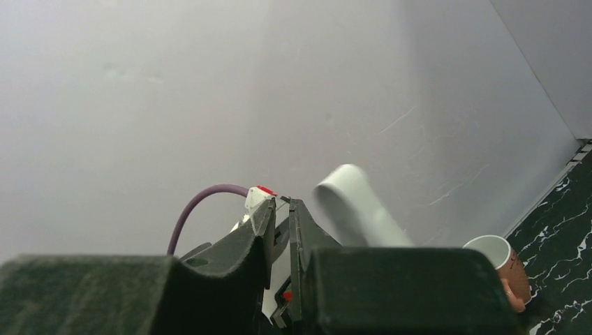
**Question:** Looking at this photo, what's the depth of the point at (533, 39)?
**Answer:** About 611 mm.

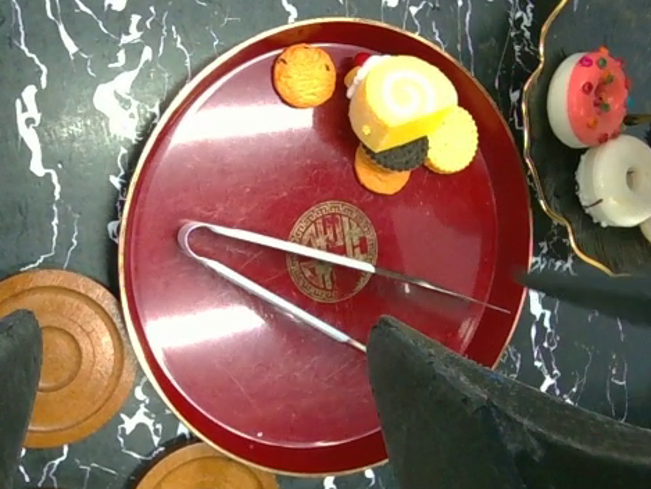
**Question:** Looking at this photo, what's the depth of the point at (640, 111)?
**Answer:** About 541 mm.

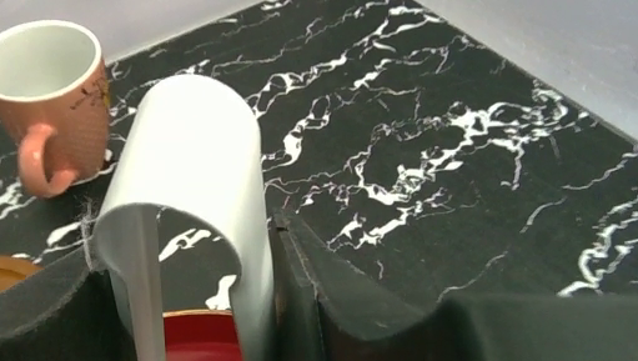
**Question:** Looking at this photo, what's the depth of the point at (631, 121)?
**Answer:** About 498 mm.

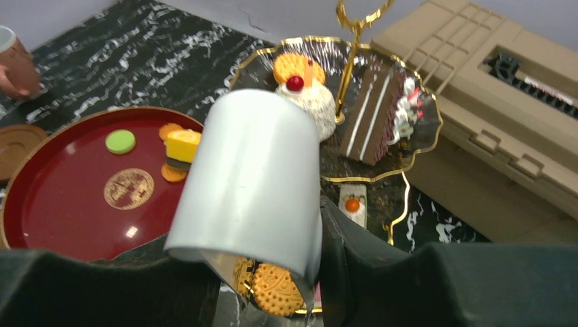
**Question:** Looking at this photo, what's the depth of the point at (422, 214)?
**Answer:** About 482 mm.

